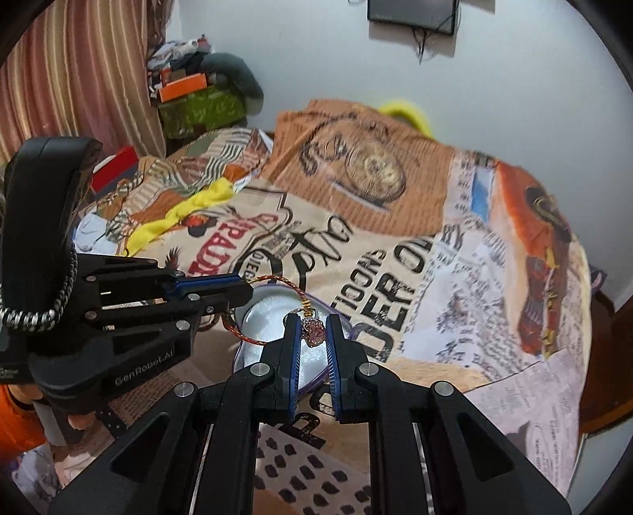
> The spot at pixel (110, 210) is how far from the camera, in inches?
23.4
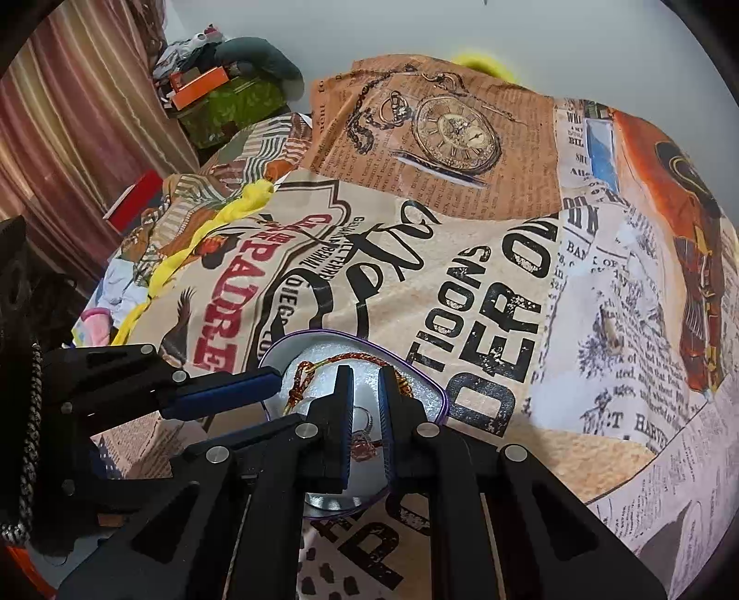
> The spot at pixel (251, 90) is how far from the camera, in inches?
41.2
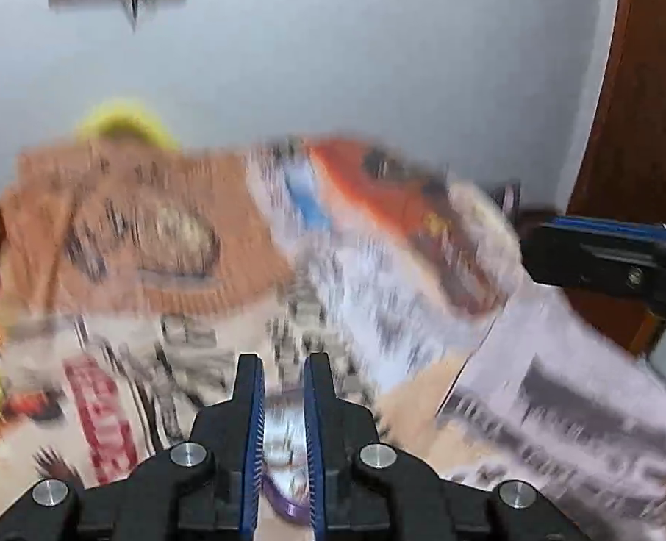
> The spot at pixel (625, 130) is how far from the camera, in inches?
67.4
